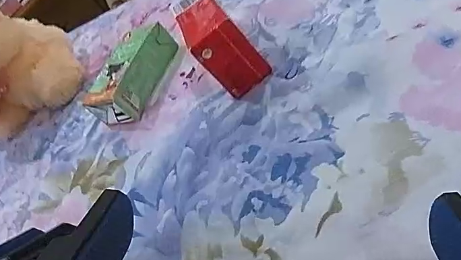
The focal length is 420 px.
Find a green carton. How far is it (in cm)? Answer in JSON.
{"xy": [128, 82], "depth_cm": 30.7}
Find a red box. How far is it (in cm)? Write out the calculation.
Pixel: (214, 39)
Edge pixels: (197, 60), (236, 27)
Apparent span = √((236 − 197)² + (60 − 27)²) = 51 px
Actual span ≈ 3.0 cm
Distance from the camera = focal length × actual span ÷ apparent span = 420 × 3.0 ÷ 51 = 24.7 cm
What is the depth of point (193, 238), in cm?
20.2
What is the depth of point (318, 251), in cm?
16.4
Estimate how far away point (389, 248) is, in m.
0.15
